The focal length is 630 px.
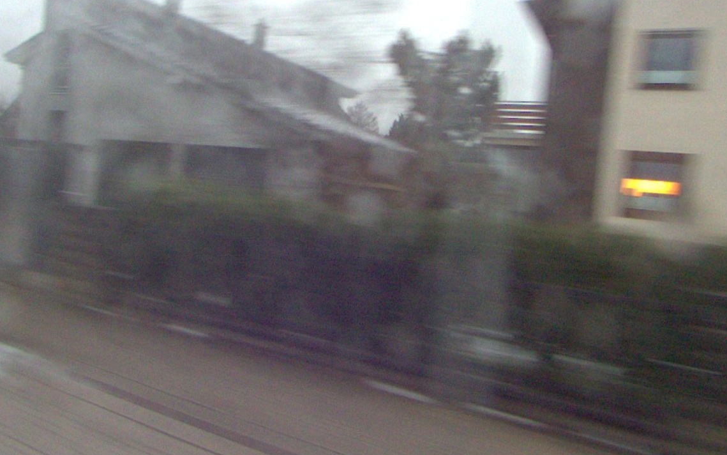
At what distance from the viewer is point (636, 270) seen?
4886mm

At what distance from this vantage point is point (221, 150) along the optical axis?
546 inches

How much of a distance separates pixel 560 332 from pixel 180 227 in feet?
12.6

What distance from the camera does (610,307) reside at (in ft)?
16.3

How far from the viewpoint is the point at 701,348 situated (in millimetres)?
4763

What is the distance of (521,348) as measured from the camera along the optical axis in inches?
207

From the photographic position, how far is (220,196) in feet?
21.6

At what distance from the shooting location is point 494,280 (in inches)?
203

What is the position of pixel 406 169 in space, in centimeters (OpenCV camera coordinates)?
(62, -84, 956)

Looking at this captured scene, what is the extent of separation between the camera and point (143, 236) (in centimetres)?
676

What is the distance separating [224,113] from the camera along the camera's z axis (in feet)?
45.4

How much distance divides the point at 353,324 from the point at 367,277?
47 cm

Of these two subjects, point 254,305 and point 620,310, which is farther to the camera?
point 254,305

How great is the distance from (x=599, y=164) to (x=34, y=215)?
13108mm

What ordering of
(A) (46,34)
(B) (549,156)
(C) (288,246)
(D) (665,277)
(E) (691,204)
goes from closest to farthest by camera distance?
(D) (665,277) → (C) (288,246) → (E) (691,204) → (B) (549,156) → (A) (46,34)

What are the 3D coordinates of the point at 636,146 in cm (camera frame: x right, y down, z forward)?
(634, -183, 1566)

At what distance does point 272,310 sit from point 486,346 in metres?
2.05

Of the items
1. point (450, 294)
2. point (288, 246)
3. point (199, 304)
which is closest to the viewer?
point (450, 294)

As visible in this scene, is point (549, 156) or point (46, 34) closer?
point (549, 156)

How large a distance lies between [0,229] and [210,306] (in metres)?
3.13

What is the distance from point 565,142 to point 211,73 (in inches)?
437

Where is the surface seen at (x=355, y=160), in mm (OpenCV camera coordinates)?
(-127, -887, 8767)

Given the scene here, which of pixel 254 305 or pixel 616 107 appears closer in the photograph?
pixel 254 305
